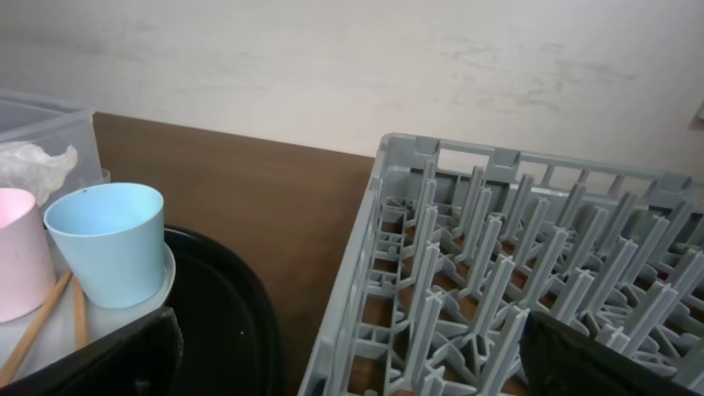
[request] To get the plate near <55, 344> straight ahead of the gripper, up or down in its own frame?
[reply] Move the gripper down.
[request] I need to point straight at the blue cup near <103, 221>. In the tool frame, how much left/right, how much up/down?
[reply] It's 20.1 cm left and 6.7 cm down.
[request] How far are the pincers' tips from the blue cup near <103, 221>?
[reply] 27.9 cm away.
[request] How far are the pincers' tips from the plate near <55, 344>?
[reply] 28.7 cm away.
